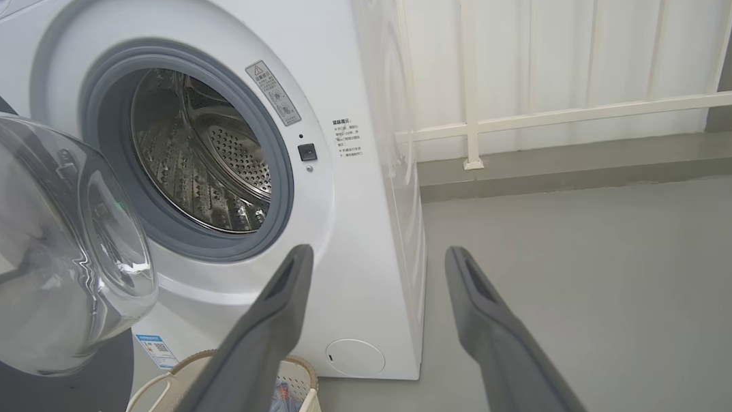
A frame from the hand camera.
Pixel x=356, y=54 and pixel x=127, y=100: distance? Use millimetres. 382 mm
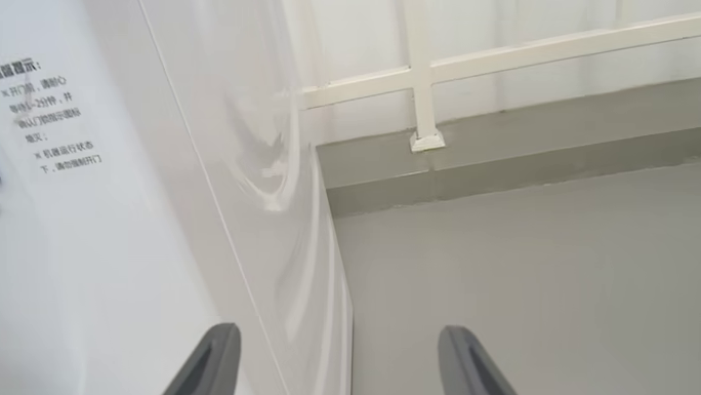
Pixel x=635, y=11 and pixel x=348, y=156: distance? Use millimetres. 601 mm
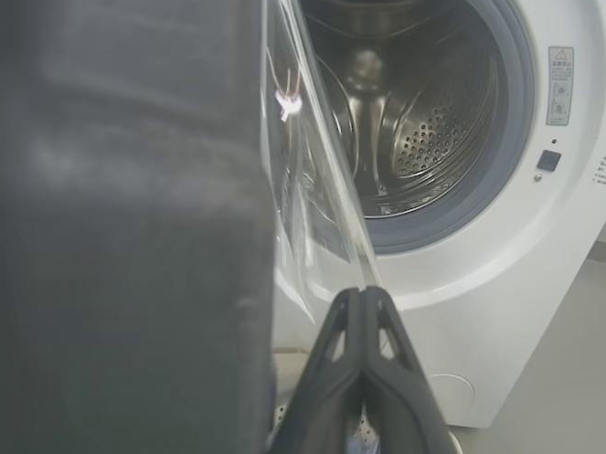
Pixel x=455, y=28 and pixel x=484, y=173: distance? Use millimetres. 154 mm
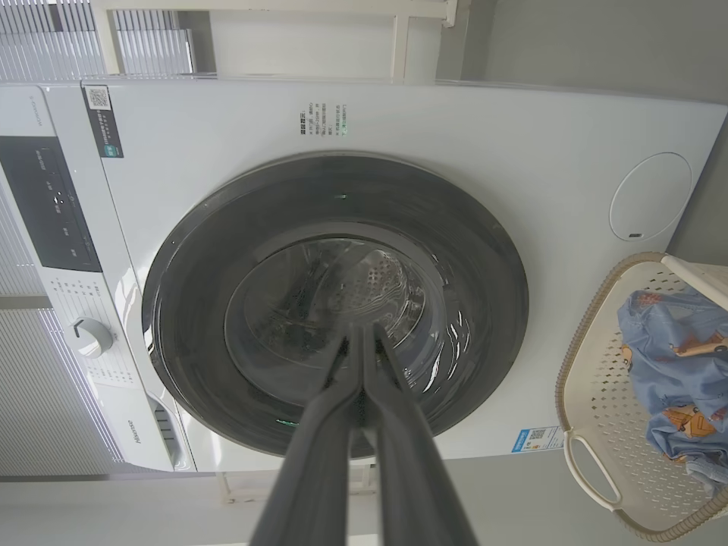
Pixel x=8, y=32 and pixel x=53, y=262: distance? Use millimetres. 953 mm
